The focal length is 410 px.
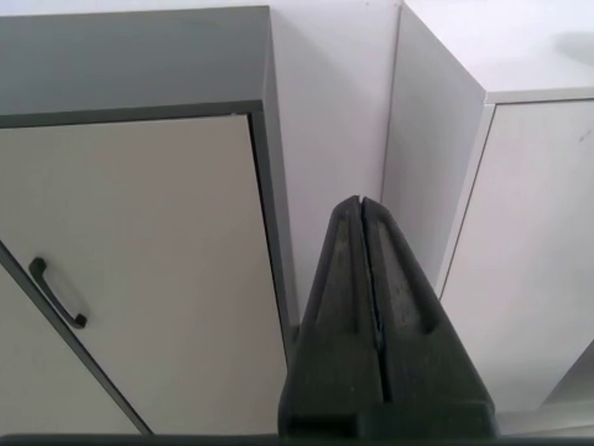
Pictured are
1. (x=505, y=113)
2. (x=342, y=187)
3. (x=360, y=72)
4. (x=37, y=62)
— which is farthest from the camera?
(x=342, y=187)

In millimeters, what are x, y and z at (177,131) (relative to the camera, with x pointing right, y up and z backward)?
(-83, 64, -292)

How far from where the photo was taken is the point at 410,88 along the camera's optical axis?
1.484ft

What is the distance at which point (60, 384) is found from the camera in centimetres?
51.8

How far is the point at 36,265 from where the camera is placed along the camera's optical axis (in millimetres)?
366

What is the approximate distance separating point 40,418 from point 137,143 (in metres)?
0.49

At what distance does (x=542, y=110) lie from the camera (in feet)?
0.93

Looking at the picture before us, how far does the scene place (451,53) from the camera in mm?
330

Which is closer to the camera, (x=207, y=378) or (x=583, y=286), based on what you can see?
(x=583, y=286)

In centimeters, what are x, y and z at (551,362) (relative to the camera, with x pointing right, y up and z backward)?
(36.0, -19.7, -53.7)

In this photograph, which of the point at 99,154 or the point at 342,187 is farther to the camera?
the point at 342,187

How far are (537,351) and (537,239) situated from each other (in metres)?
0.23

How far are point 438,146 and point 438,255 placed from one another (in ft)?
0.36

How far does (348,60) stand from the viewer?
51.6 cm

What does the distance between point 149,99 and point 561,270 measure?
0.42 meters

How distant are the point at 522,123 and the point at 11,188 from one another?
1.274 ft

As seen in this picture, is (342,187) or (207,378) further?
(342,187)

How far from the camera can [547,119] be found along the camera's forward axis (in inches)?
11.36

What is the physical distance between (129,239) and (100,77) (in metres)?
0.13

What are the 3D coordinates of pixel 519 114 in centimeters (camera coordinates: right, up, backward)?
(16.4, 8.0, -28.5)

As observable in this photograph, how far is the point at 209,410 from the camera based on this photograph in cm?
59.7

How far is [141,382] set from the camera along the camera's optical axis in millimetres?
527

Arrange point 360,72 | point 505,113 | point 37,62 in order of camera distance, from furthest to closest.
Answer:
1. point 360,72
2. point 37,62
3. point 505,113
